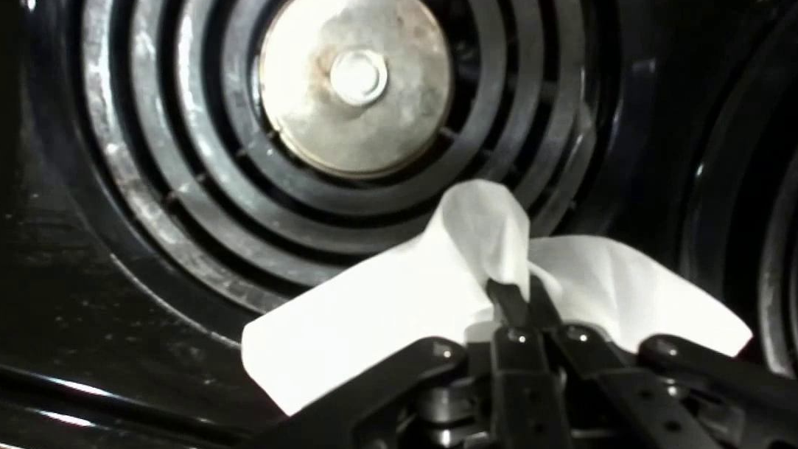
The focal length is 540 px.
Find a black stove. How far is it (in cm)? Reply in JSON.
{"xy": [7, 306], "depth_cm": 16.6}
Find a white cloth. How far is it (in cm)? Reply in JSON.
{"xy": [360, 329], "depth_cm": 17.0}
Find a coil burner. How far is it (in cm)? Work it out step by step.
Location: (345, 158)
Edges: (259, 88), (453, 88)
Span in pixels = 453 - 259 = 194 px
Actual span ≈ 5.6 cm
Distance = focal length * actual span / span in pixels = 540 * 5.6 / 194 = 15.6 cm
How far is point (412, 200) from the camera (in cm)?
16.4
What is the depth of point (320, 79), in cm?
15.3
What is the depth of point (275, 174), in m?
0.16
